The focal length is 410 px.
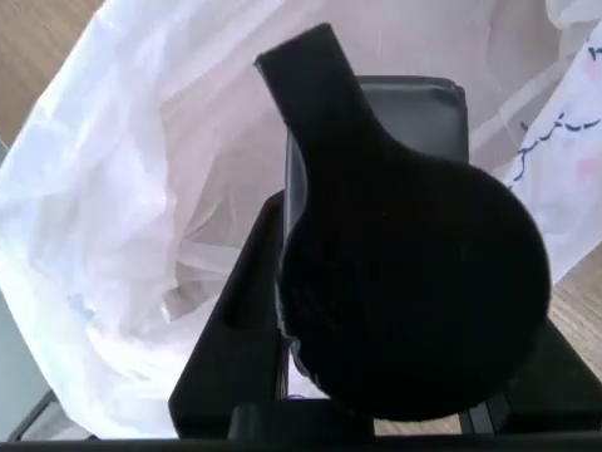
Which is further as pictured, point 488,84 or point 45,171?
point 488,84

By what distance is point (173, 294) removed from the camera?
0.707 ft

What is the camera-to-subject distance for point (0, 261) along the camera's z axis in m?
0.167

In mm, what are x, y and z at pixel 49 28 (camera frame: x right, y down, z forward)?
(-194, -153, 322)

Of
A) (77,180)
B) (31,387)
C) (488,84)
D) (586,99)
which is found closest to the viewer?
(586,99)

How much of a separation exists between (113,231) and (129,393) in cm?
7.5

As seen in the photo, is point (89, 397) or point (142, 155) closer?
point (89, 397)

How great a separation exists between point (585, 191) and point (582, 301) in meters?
0.074

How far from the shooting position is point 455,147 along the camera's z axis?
87 millimetres

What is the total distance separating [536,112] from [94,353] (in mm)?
248

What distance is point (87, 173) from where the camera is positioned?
7.29 inches

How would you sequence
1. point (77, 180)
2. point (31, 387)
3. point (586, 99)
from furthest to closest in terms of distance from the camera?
point (31, 387), point (77, 180), point (586, 99)

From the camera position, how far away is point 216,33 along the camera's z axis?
20.7cm

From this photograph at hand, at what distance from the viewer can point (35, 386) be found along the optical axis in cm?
97.9

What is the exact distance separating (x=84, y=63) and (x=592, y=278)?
0.257m

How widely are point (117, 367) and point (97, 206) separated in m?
0.072

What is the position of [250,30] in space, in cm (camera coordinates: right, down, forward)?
(-2.7, -10.4, 21.8)

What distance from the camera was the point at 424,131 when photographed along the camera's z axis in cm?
8.9

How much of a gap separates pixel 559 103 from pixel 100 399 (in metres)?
0.209

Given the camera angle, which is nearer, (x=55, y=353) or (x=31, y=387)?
(x=55, y=353)

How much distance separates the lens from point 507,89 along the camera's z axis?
229 mm

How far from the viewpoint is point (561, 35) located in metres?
0.215

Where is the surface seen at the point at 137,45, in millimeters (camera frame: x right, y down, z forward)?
(-71, -79, 181)
